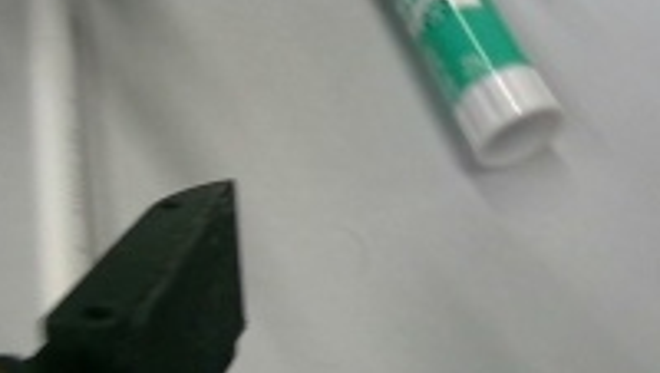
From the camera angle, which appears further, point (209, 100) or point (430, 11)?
point (209, 100)

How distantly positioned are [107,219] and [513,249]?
0.11 metres

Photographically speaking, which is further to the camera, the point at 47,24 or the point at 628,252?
the point at 47,24

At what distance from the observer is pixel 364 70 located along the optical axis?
21.3cm

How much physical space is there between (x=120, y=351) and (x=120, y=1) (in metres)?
0.19

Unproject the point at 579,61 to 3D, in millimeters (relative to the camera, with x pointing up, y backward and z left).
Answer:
(37, -206, -75)

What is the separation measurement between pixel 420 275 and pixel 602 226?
0.05m

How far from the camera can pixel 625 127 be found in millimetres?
194

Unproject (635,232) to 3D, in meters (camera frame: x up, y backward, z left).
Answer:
(-0.012, -0.179, -0.080)

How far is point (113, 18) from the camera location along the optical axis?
0.768 ft

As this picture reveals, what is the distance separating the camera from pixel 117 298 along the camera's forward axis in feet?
0.23

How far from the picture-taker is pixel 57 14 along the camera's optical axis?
0.22 meters

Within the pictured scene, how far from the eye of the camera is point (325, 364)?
173 millimetres

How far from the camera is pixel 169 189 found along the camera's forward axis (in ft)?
0.66

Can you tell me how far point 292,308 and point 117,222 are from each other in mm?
54

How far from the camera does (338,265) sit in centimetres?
18.5

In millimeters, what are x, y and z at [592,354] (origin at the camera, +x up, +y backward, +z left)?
(-40, -166, -63)

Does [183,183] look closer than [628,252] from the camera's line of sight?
No

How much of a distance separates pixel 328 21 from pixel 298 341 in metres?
0.10

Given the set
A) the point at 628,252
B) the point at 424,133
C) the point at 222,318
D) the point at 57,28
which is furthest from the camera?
the point at 57,28

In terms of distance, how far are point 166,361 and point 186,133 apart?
142 mm

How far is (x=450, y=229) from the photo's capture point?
18.6 centimetres

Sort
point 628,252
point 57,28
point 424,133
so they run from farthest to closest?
1. point 57,28
2. point 424,133
3. point 628,252
